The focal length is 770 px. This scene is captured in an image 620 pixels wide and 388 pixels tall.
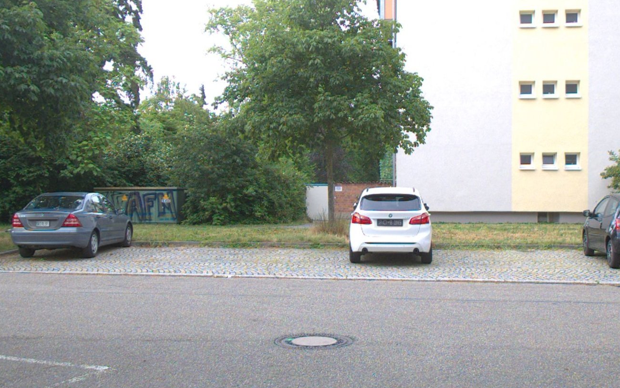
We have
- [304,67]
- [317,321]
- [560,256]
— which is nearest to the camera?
[317,321]

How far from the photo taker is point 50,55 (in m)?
17.7

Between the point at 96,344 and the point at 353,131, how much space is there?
621 inches

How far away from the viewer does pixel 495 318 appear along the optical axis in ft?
28.7

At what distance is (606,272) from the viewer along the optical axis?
1478 centimetres

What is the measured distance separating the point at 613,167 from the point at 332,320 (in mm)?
23863

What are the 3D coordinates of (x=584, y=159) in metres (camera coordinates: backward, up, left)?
(-30.87, 1.33, -11.14)

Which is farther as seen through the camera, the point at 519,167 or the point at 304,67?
the point at 519,167

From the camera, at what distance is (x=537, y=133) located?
31.1 metres

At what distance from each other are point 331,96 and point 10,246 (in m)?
8.94

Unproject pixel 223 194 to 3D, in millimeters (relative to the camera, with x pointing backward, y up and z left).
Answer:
(-29083, -17, 3261)

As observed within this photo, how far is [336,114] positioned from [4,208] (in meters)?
15.1

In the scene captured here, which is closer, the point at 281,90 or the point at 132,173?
the point at 281,90

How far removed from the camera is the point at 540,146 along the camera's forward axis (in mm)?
31053

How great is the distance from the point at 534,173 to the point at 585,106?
3277 mm

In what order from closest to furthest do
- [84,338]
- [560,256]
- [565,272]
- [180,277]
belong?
[84,338] → [180,277] → [565,272] → [560,256]

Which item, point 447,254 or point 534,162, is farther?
point 534,162

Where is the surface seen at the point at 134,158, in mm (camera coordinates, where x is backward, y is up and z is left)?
(-32662, 1434, 7374)

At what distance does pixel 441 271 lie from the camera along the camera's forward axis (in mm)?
15089

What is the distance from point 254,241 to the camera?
67.1 feet

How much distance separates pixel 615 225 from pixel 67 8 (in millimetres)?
13590

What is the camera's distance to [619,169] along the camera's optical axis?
28.6 m

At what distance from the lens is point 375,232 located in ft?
52.8
